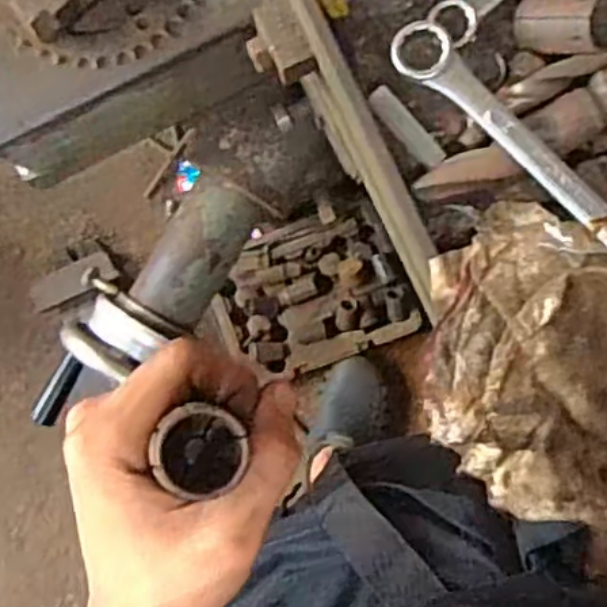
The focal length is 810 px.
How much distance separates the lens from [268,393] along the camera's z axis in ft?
0.93

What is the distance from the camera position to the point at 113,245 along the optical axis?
140.9cm

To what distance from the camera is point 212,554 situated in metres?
0.26

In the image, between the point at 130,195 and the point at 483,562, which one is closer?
the point at 483,562

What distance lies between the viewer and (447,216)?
47.5 centimetres

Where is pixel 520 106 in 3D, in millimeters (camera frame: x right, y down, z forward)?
(119, -107, 450)

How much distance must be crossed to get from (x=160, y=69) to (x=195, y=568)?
390mm

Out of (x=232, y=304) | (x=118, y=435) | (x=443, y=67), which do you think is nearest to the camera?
(x=118, y=435)

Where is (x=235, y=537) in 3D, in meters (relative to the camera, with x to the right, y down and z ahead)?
(-0.023, 0.078, 0.263)

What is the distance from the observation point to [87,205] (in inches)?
56.94

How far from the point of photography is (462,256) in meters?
0.46

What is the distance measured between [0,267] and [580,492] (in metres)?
1.21

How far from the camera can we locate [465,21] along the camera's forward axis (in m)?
0.47

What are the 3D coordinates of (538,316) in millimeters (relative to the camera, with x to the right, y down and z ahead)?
(128, 7, 438)

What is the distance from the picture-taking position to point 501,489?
46.5 centimetres

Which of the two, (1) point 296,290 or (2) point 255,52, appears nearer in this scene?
(2) point 255,52

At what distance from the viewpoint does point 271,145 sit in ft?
2.34

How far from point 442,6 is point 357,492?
289 mm

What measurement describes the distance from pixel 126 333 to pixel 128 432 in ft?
1.53

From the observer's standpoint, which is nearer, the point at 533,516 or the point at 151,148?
the point at 533,516

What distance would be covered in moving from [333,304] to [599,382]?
917 mm

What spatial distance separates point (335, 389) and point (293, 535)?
0.87 meters

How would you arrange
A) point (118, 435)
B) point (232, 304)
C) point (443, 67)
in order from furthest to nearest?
1. point (232, 304)
2. point (443, 67)
3. point (118, 435)
